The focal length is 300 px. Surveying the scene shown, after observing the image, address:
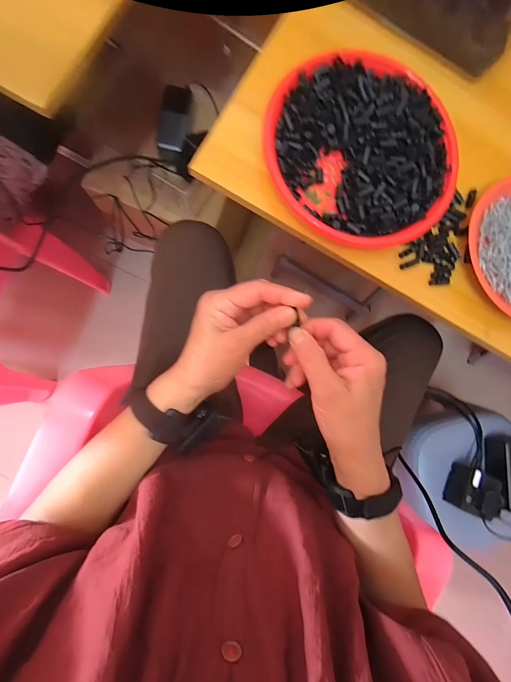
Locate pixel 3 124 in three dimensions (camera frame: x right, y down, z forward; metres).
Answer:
(-0.355, -0.305, 0.417)

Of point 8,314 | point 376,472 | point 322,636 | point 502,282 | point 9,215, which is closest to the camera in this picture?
point 322,636

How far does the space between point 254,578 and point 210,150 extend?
1.421 ft

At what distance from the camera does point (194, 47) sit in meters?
0.590

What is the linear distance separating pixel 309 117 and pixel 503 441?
64.1 cm

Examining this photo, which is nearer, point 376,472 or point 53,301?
point 376,472

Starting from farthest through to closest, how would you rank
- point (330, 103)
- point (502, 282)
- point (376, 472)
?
point (502, 282), point (330, 103), point (376, 472)

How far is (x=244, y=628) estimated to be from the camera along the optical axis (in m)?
0.203

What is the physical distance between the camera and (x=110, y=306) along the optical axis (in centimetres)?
82.7

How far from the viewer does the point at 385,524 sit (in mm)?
265

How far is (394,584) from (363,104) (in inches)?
19.91

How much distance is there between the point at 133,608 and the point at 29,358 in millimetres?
766

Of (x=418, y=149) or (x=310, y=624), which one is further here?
(x=418, y=149)

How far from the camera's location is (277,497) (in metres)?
0.292

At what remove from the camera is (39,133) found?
0.455m

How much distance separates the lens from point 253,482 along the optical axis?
0.307 meters

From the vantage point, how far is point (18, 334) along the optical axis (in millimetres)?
700

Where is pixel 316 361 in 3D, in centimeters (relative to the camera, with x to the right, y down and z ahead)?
(4.9, 1.6, 23.9)

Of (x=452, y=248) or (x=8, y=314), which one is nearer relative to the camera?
(x=452, y=248)

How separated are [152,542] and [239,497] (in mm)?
101

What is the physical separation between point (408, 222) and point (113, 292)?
73.9 centimetres

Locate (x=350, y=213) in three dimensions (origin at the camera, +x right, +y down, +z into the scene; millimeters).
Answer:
(115, -154, 356)

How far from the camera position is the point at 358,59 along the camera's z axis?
1.170ft
